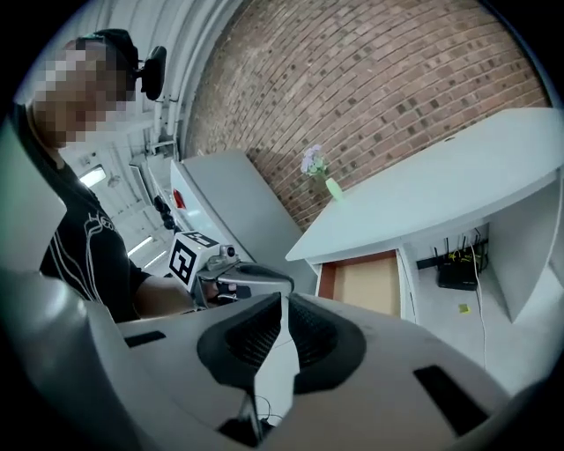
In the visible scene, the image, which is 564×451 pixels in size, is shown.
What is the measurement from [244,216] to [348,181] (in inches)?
28.53

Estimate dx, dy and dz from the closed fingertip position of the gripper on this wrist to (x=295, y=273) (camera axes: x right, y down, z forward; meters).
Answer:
(0.113, 0.324, 0.889)

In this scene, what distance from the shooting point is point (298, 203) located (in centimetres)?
111.8

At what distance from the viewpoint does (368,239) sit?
27.0 centimetres

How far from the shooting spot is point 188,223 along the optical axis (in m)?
1.055

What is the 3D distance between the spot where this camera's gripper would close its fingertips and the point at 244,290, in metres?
0.075

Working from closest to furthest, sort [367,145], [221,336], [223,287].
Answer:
[221,336]
[223,287]
[367,145]

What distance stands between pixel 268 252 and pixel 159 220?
4.313 m

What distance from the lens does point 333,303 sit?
0.275 feet

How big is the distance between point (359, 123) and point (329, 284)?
85.4 cm

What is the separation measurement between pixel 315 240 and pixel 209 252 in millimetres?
366

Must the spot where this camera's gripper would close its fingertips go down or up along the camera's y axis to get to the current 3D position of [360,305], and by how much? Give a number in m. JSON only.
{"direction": "down", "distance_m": 0.237}

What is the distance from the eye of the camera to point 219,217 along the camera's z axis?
763mm

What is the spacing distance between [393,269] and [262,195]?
935 millimetres

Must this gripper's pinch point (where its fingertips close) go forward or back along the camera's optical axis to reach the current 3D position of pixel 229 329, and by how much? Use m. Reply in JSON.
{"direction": "back", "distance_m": 0.051}

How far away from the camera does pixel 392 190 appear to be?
38.4 cm

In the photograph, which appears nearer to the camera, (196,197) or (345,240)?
(345,240)

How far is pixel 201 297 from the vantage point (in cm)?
15.2

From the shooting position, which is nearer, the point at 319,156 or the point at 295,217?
the point at 319,156

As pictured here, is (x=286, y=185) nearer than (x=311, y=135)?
No

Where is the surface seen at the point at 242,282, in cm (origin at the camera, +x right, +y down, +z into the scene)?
(-5.0, 7.4, 15.9)

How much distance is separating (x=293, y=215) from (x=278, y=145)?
61.0 cm

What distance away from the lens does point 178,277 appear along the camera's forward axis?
0.157 metres

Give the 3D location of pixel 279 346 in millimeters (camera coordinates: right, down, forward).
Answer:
(-19, 1069, 929)

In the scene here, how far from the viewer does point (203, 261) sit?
0.537 feet

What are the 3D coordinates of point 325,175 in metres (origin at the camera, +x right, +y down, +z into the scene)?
(0.301, -0.340, 0.862)

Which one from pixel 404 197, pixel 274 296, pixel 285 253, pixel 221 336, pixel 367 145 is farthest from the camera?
pixel 285 253
